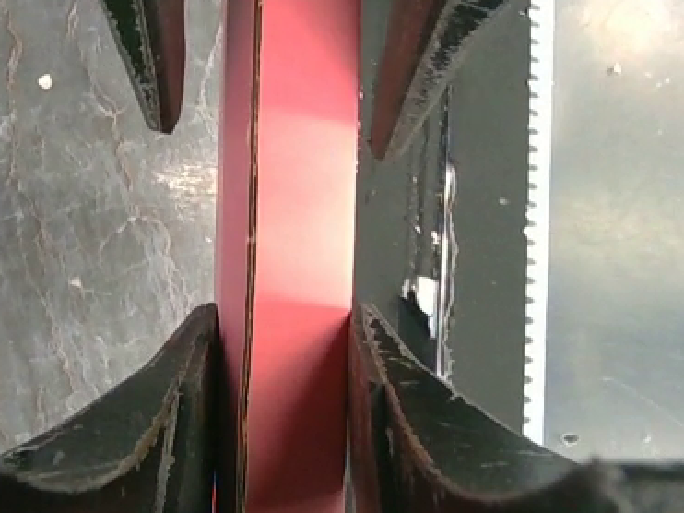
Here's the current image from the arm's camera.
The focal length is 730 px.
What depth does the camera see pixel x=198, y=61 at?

Maybe 0.363 m.

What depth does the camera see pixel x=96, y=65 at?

Maybe 0.346 m.

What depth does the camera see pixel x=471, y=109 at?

Maybe 0.413 m.

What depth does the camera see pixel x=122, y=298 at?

Maybe 0.341 m.

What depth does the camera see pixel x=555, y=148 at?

Maybe 0.430 m.

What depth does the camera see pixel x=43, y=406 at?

Maybe 0.325 m.

